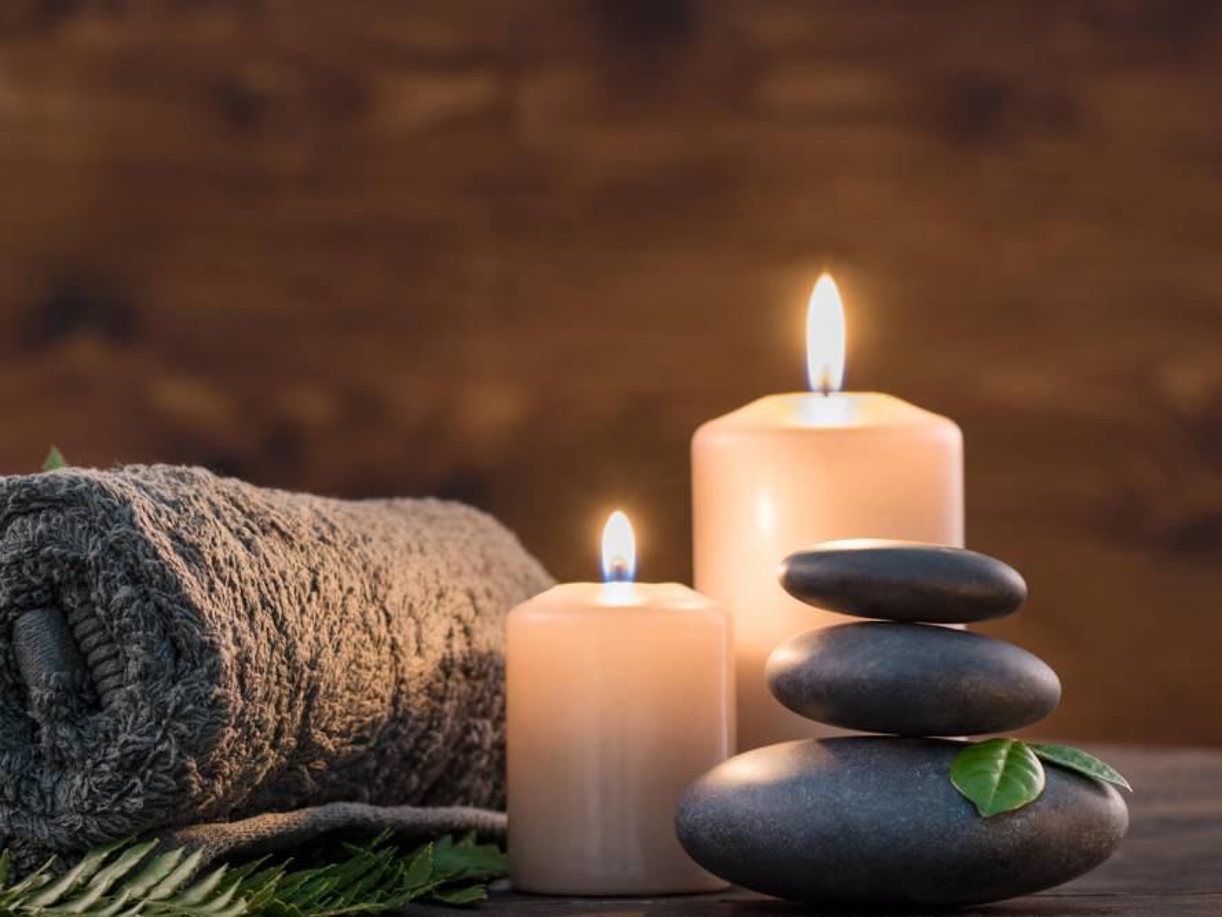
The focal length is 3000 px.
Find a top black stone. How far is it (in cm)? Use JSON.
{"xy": [903, 580], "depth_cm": 77.8}
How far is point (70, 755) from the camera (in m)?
0.755
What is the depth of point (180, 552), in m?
0.762
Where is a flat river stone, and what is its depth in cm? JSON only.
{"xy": [888, 825], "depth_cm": 76.0}
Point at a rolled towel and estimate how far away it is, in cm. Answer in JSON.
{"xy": [204, 664], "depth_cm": 74.3}
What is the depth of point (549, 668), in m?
0.841
